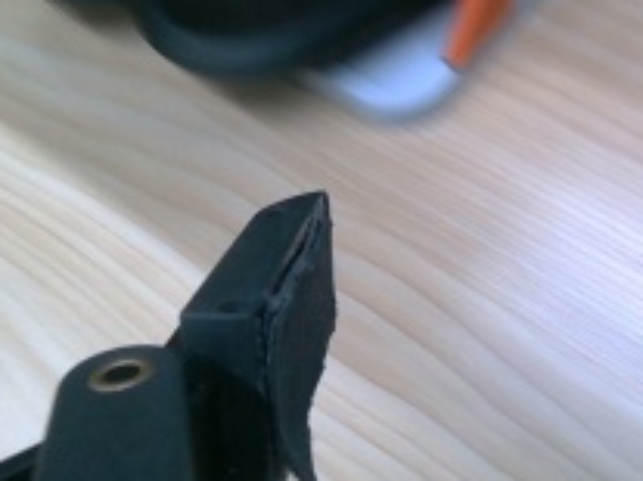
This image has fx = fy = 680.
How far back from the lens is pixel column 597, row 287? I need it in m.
0.203 metres.
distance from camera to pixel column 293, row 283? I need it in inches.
3.2 inches.
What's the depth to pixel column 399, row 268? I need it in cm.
22.2 centimetres.
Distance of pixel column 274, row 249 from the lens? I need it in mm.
86 millimetres.
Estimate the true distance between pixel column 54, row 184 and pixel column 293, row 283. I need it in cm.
21.3 centimetres.
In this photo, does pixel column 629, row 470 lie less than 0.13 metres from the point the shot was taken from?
No.
